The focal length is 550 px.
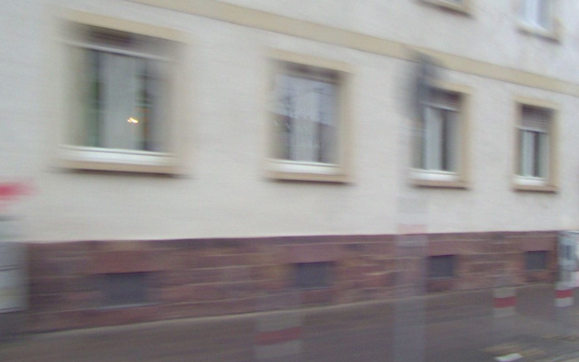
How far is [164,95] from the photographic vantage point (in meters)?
7.22

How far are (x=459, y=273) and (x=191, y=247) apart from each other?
4.97m

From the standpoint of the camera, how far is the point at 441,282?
30.6 feet

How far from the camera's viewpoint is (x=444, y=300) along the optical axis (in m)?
8.64

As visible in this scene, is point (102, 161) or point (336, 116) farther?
point (336, 116)

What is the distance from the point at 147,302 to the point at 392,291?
12.9ft

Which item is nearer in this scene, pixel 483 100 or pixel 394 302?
pixel 394 302

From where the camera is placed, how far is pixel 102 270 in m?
6.56

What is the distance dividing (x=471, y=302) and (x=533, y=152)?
14.6 feet

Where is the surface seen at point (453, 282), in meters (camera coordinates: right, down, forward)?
(2.88, 1.72, 9.47)

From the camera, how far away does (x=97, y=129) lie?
7.10 m

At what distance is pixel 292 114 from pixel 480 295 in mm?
4321

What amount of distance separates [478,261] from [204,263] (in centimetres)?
526

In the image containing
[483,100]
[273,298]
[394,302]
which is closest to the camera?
[273,298]

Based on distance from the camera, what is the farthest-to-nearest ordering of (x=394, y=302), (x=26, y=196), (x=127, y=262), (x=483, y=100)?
(x=483, y=100) → (x=394, y=302) → (x=127, y=262) → (x=26, y=196)

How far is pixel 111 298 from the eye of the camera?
264 inches

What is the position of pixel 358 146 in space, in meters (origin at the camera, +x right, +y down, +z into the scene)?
(1.08, -0.52, 8.61)

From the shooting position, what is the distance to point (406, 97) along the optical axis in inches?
359

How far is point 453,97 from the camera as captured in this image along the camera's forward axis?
32.6ft

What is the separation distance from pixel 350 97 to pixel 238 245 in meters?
2.85

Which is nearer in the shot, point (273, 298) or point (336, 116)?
point (273, 298)

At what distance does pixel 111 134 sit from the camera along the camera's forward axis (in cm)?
714

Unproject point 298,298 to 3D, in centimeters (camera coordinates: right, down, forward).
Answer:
(13, 163, 786)
